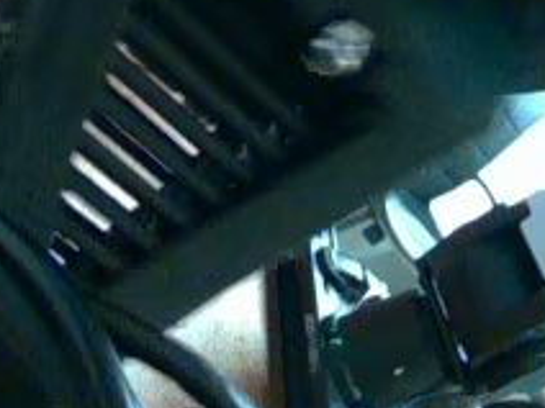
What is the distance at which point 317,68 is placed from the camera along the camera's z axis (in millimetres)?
100

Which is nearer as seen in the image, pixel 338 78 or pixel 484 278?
pixel 338 78

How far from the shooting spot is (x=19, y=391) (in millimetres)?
102

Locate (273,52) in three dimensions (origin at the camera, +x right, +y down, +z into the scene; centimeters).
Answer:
(0.0, -1.8, 9.9)

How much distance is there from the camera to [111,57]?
9.2cm

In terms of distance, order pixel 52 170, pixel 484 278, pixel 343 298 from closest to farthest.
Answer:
1. pixel 52 170
2. pixel 484 278
3. pixel 343 298

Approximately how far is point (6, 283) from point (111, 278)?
0.01m

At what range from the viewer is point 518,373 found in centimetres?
46.7

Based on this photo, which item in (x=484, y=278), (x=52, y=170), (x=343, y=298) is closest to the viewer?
(x=52, y=170)

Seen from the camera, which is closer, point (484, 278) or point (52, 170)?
point (52, 170)

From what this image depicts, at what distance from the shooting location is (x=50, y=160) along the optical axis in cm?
9.3

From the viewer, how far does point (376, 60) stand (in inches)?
4.01

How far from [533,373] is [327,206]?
0.39 metres

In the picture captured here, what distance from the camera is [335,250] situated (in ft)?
1.88

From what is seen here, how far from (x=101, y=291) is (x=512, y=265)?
38.4cm

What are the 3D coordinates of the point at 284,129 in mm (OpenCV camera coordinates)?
(1, -9, 102)

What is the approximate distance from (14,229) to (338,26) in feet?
0.15

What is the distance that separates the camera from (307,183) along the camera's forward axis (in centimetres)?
10.3

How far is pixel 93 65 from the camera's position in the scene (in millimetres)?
91

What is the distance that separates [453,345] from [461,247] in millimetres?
53

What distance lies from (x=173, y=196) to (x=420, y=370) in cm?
40.6

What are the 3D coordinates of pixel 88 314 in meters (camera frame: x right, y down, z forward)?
(-0.021, 0.012, 0.092)
